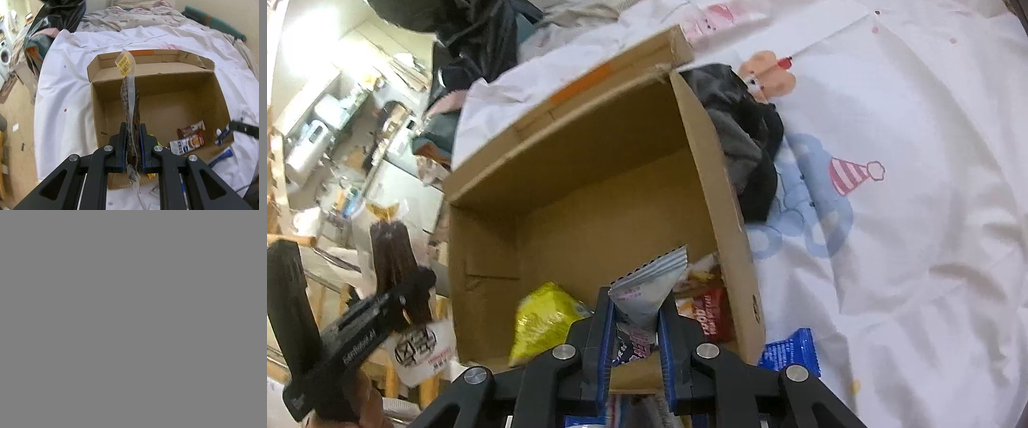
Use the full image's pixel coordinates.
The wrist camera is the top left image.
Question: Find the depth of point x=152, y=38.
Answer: Around 22.6 inches

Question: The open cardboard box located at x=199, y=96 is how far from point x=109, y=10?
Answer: Around 47.7 inches

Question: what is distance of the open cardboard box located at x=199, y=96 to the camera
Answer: Around 11.3 inches

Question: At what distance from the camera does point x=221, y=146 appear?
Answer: Around 7.1 inches

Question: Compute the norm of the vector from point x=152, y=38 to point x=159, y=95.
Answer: Around 18.2 inches

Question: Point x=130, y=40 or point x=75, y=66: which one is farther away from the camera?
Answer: Point x=130, y=40

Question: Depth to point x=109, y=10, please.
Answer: Around 34.6 inches

